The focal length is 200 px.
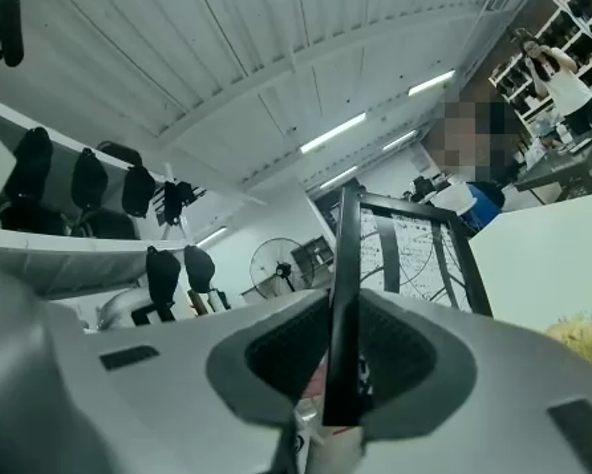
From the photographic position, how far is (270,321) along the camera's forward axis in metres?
0.082

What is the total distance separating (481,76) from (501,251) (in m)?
4.957

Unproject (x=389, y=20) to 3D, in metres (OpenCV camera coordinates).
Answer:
(0.945, -2.451, 1.273)

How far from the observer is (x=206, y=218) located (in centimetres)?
424.8

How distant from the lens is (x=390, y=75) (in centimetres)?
236.0

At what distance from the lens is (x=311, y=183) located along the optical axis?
5437mm

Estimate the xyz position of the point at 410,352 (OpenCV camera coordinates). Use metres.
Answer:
(0.040, 0.046, 0.065)

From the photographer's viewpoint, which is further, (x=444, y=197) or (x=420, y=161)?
(x=420, y=161)

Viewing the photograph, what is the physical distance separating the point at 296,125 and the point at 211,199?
2.399 m

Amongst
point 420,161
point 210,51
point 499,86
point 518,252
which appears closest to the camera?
point 518,252

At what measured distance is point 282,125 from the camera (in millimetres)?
2748

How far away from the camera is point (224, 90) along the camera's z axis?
1.726 meters

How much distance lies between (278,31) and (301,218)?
155.21 inches

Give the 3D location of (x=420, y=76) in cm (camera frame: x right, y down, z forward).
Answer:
(233.1, -310.6, 258.2)

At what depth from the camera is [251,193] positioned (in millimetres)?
4232

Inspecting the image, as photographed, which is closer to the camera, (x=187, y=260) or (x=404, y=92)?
(x=187, y=260)

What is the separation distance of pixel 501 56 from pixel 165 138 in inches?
222.63

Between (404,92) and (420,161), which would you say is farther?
(420,161)

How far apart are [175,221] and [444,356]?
52.32 inches

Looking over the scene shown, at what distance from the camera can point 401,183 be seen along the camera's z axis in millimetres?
5085

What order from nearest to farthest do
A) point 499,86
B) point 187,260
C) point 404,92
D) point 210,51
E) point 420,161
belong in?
point 187,260
point 210,51
point 499,86
point 404,92
point 420,161

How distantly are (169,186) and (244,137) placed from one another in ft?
6.339

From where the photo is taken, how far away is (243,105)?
206.6 centimetres
